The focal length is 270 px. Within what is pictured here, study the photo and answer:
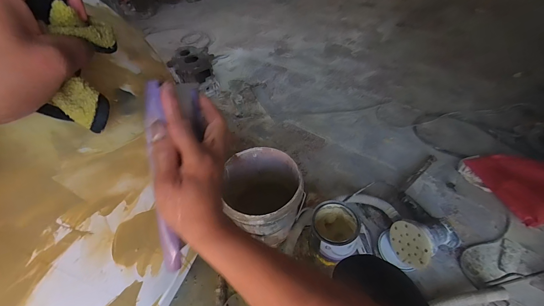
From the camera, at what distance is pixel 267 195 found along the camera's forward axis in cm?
99.4

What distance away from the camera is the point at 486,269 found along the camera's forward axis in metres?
0.856

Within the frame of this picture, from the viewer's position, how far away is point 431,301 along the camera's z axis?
2.757 feet

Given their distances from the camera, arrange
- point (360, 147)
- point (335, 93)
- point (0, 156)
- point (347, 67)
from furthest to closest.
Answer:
point (347, 67)
point (335, 93)
point (360, 147)
point (0, 156)

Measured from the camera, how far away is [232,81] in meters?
1.664

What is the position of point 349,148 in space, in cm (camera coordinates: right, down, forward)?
(35.2, -2.0, 123.0)

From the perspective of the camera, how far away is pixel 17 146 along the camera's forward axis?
0.211m

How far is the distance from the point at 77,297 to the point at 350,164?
1.039 metres

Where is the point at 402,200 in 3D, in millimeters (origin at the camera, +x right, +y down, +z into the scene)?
(472, 173, 984)

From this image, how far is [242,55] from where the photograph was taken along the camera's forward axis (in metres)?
1.853

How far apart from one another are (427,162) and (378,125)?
273 mm

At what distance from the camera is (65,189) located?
0.247 meters

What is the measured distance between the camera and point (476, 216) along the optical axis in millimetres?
955

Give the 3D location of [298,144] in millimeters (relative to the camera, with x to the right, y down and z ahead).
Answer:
(124, -41, 1267)

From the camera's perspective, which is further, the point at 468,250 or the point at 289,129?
the point at 289,129

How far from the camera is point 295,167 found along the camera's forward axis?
0.885 metres

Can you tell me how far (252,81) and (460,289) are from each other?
1.355 m

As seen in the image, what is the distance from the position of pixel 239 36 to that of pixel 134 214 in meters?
1.933

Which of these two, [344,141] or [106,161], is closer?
[106,161]

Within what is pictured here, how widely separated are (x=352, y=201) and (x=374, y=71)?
36.95 inches

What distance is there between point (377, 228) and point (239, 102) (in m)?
0.935

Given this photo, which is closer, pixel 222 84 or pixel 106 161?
pixel 106 161

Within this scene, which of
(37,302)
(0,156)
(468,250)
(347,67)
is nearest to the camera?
(0,156)
